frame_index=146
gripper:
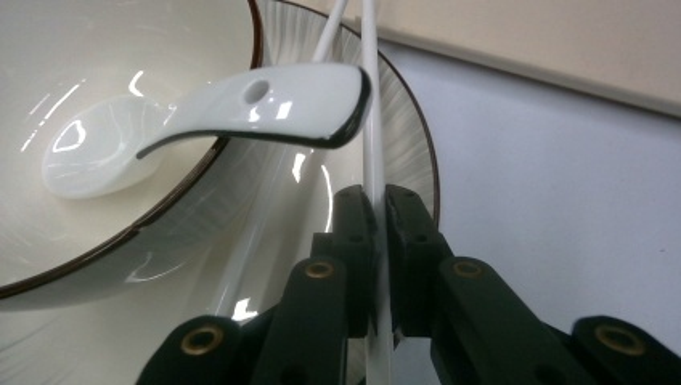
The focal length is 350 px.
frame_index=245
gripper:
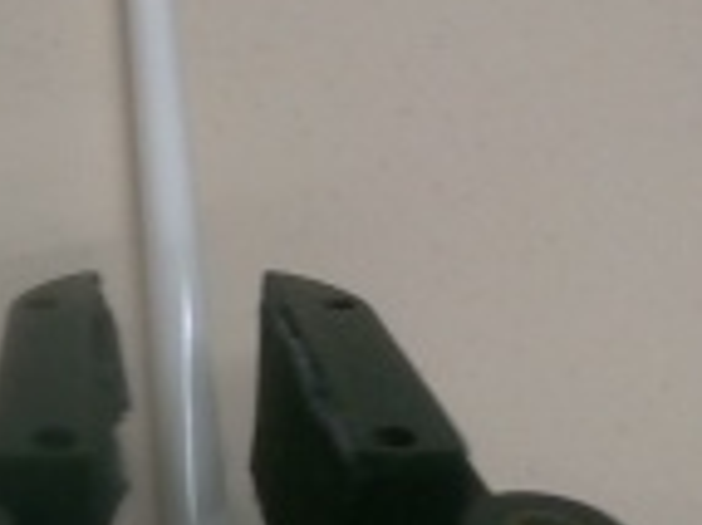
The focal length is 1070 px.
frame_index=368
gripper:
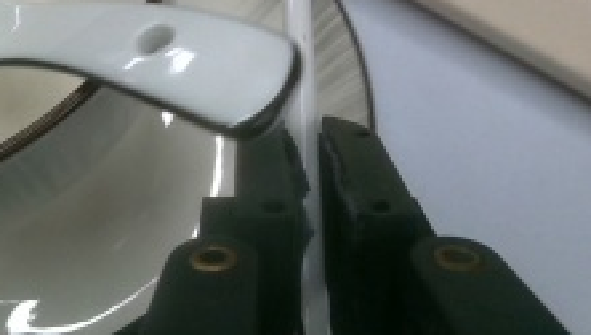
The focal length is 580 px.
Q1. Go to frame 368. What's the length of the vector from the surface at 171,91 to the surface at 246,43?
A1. 0.5 inches

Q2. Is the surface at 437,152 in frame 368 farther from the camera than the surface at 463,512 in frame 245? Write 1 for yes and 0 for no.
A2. 1

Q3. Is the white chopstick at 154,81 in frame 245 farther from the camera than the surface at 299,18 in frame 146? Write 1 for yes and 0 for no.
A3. 0

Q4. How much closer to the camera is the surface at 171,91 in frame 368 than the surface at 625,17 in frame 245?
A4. 3.9 inches

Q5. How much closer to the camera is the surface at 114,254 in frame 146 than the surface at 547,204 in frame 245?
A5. 3.1 inches

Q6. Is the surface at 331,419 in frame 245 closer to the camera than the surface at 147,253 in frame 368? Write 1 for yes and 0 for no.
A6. 1

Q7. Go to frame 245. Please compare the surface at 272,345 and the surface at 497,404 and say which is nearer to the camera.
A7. the surface at 272,345

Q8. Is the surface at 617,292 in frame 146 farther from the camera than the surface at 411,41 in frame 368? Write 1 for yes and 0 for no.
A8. 0

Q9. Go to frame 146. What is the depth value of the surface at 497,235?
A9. 5.6 inches

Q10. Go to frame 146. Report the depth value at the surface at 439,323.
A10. 2.9 inches

